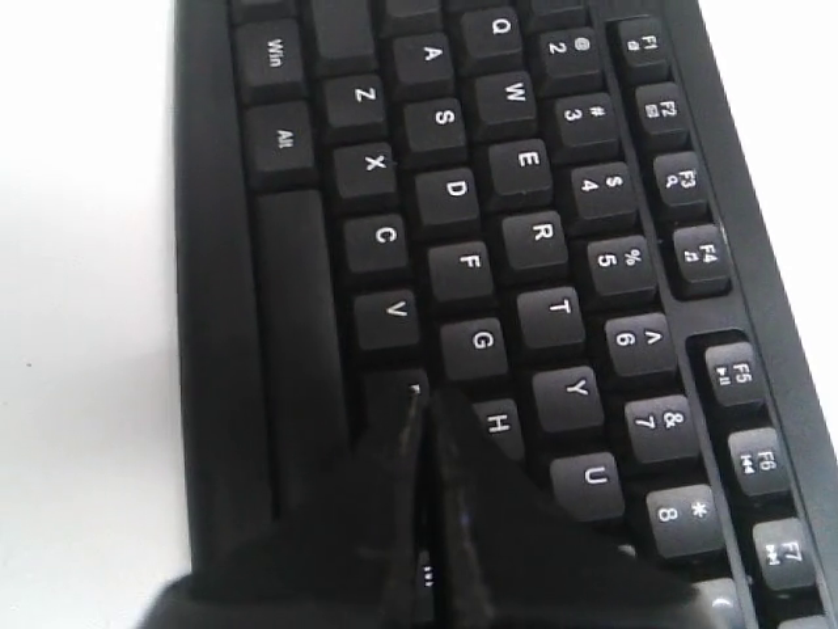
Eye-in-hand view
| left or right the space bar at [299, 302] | left |
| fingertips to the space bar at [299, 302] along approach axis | 0.04 meters |
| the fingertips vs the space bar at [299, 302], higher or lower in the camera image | lower |
